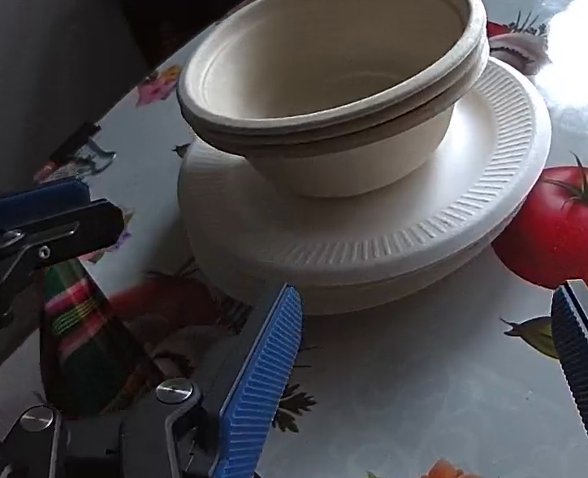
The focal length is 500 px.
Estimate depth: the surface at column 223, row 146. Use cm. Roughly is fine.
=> ~17 cm
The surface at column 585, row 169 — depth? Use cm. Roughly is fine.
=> ~19 cm
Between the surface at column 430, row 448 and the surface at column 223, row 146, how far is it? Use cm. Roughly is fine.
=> ~12 cm
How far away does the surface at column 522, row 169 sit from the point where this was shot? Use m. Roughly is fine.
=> ~0.18 m
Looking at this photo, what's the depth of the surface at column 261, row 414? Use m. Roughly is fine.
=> ~0.09 m
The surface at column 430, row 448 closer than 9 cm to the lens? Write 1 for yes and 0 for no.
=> 0
